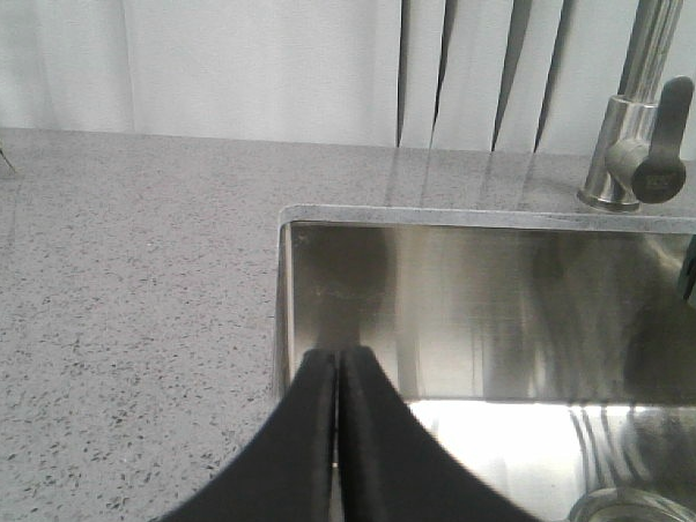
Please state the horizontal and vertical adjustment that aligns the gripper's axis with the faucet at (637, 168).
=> 9.3 inches right; 1.2 inches down
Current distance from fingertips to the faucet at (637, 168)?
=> Roughly 15.9 inches
